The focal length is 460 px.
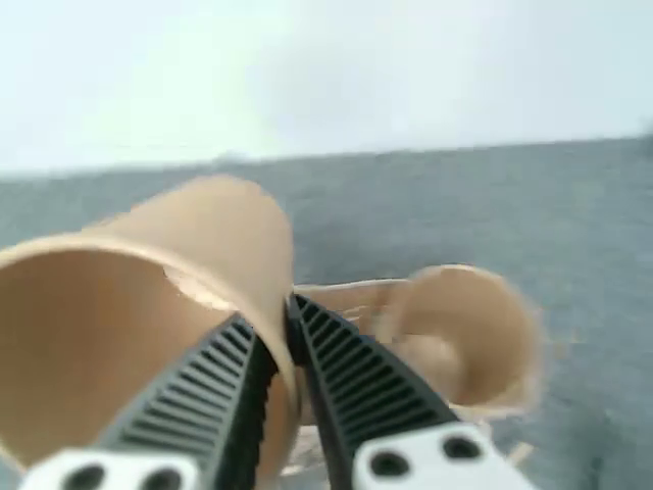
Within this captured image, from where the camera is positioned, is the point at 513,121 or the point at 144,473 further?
the point at 513,121

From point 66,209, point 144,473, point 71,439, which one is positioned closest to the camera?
point 144,473

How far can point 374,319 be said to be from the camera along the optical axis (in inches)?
14.35

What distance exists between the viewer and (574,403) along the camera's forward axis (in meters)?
0.377

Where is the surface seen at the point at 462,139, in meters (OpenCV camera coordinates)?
(0.141, -0.101, 0.450)

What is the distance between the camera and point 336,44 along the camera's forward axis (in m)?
0.385

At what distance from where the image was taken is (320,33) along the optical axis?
37.4 cm

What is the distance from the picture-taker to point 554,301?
40.6cm

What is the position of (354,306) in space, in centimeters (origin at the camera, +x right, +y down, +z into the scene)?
(2.9, 5.0, 36.8)

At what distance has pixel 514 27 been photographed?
37.3 centimetres

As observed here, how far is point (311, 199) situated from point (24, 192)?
9.04 inches

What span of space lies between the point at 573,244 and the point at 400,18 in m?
0.254

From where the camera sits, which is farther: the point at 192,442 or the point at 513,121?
the point at 513,121

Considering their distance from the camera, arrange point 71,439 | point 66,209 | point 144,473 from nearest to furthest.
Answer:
point 144,473, point 71,439, point 66,209

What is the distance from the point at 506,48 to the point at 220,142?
268mm

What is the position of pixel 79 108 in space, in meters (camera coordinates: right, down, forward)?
(-0.212, -0.120, 0.414)

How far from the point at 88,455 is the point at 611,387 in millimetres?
432

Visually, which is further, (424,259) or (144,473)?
(424,259)

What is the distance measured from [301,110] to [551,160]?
0.250 metres

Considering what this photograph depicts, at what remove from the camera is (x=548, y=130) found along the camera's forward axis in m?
0.467

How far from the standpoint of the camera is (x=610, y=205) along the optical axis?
45.1 cm

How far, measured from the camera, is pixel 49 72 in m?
0.390

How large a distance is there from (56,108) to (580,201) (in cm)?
48.6
